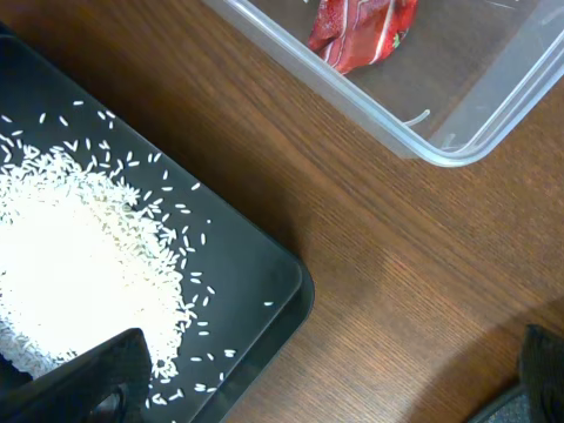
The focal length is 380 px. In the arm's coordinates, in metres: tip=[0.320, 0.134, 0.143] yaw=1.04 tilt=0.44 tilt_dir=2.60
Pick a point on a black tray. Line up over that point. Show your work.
Black tray: pixel (13, 86)
Spot straight below the gripper: (335, 260)
Error right in the picture ≈ -0.202 m
Error up in the picture ≈ 0.109 m
Picture right, in the arm's axes = (cos(yaw), sin(yaw)) = (cos(1.04), sin(1.04)) = (0.506, 0.862)
Picture up, in the arm's axes = (-sin(yaw), cos(yaw)) = (-0.862, 0.506)
Move = error right × picture right + error up × picture up = -0.202 × (0.506, 0.862) + 0.109 × (-0.862, 0.506) = (-0.196, -0.119) m
Goal = tip + move = (0.320, 0.134) + (-0.196, -0.119) = (0.124, 0.015) m
Length of the move = √((-0.196)² + (-0.119)²) = 0.229 m
Lined up before the move (within 0.02 m)? 0.229 ≥ 0.02, so no
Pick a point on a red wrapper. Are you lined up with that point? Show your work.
Red wrapper: pixel (361, 28)
Spot straight below the gripper: (335, 260)
Error right in the picture ≈ 0.014 m
Error up in the picture ≈ 0.136 m
Picture right, in the arm's axes = (cos(yaw), sin(yaw)) = (cos(1.04), sin(1.04)) = (0.506, 0.862)
Picture up, in the arm's axes = (-sin(yaw), cos(yaw)) = (-0.862, 0.506)
Move = error right × picture right + error up × picture up = 0.014 × (0.506, 0.862) + 0.136 × (-0.862, 0.506) = (-0.110, 0.081) m
Goal = tip + move = (0.320, 0.134) + (-0.110, 0.081) = (0.210, 0.215) m
Length of the move = √((-0.110)² + 0.081²) = 0.137 m
Lined up (within 0.02 m)? 0.137 ≥ 0.02, so no
